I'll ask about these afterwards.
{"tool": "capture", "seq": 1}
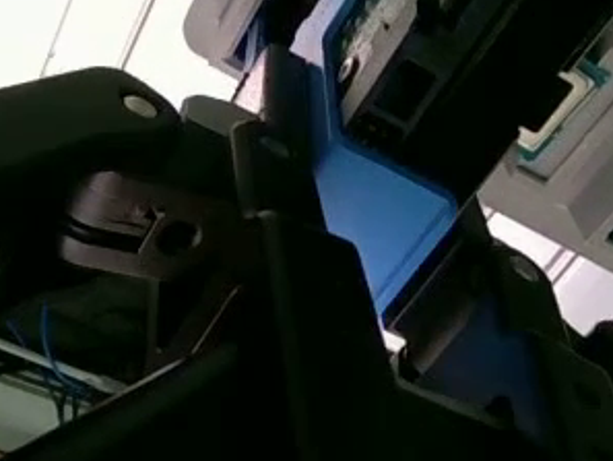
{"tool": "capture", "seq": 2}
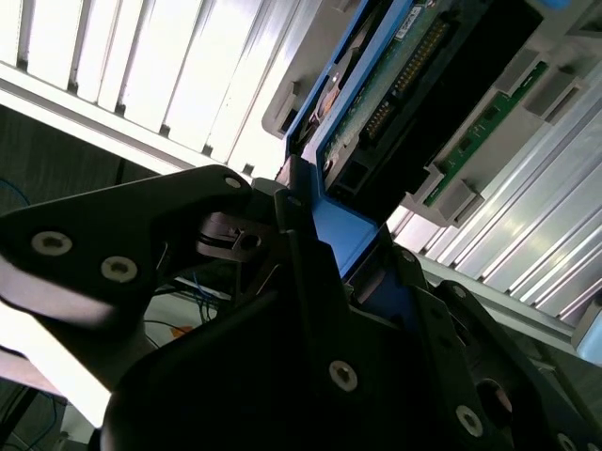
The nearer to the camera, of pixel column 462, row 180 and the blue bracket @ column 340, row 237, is the blue bracket @ column 340, row 237.
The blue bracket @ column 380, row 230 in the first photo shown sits 12.3 centimetres from the camera.
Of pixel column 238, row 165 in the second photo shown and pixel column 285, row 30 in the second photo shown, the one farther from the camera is pixel column 238, row 165 in the second photo shown.
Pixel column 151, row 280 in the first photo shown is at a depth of 10.8 centimetres.
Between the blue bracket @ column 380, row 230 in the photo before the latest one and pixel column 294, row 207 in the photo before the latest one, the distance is 2.4 centimetres.
